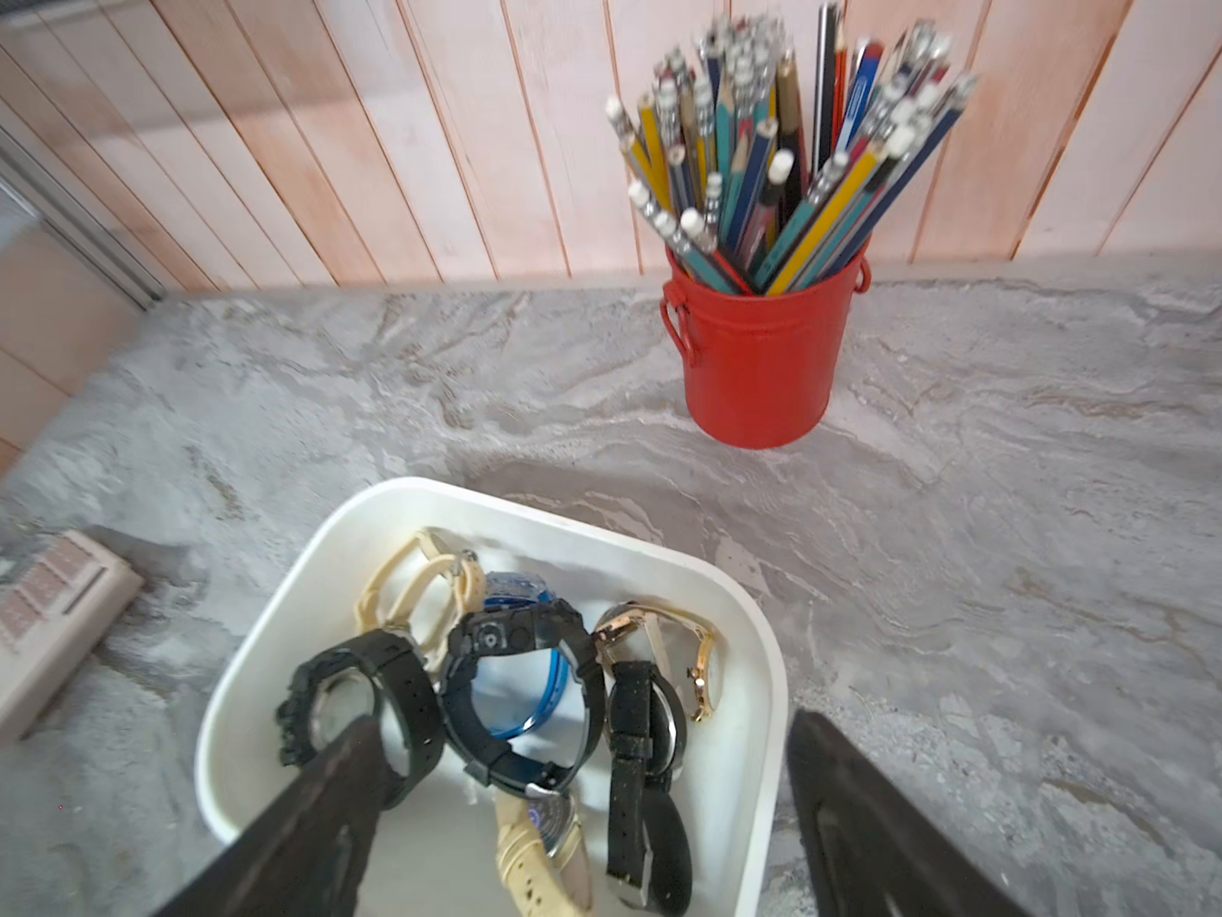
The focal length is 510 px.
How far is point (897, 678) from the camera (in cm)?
24.0
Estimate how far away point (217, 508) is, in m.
0.405
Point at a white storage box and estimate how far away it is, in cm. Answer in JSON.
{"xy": [456, 835], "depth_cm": 24.6}
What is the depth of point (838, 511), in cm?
28.7
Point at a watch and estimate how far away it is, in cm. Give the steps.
Location: (542, 625)
Opposite edges: (443, 715), (604, 686)
Size in pixels = sqrt((604 - 443)**2 + (715 - 686)**2) = 164 px
Real size ~ 7.6 cm
Depth = focal length * real size / size in pixels = 510 * 7.6 / 164 = 23.6 cm
